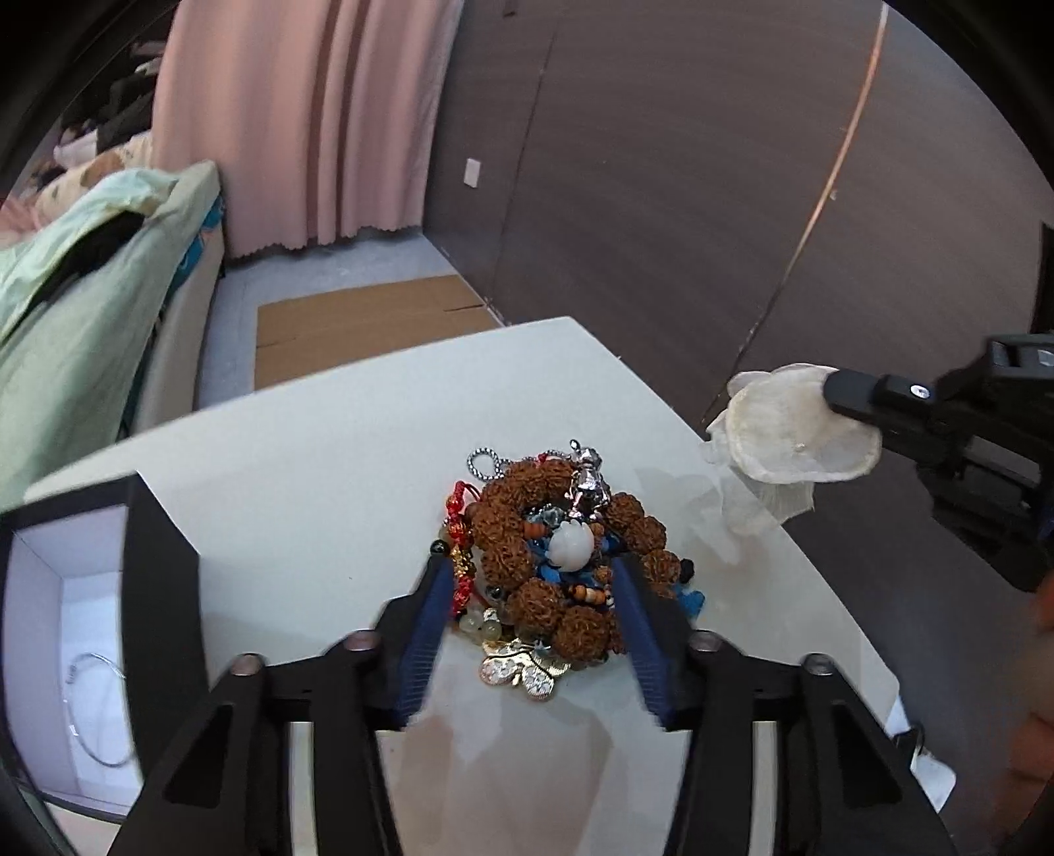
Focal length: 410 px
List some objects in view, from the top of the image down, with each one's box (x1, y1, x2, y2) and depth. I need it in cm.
flat brown cardboard: [254, 275, 498, 389], 90.6 cm
silver figurine charm: [566, 439, 611, 521], 16.2 cm
gold butterfly charm: [479, 638, 570, 701], 13.7 cm

